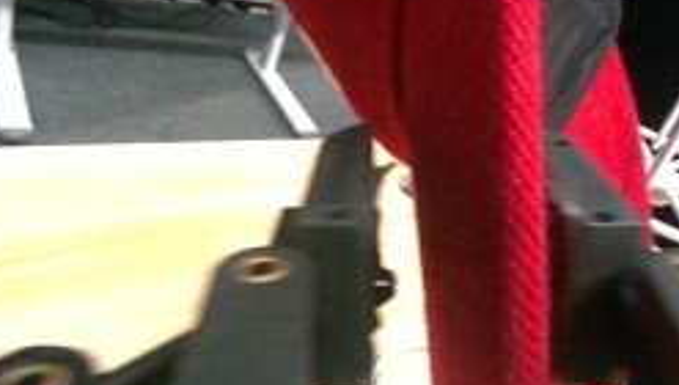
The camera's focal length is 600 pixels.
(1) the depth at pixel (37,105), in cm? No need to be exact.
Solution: About 143 centimeters.
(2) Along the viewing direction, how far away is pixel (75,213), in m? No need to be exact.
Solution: About 0.40 meters.
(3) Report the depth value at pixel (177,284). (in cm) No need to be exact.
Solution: About 38 centimeters.
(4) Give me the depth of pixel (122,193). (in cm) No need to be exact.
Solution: About 43 centimeters.
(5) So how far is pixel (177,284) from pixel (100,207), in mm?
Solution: About 80 millimeters.
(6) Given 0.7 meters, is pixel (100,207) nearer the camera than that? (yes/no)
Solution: Yes.
